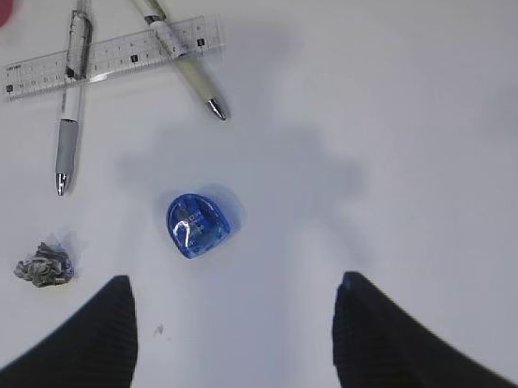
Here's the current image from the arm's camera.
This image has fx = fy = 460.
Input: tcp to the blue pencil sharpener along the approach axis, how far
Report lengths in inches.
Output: 7 inches
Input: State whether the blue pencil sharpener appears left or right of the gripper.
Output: Left
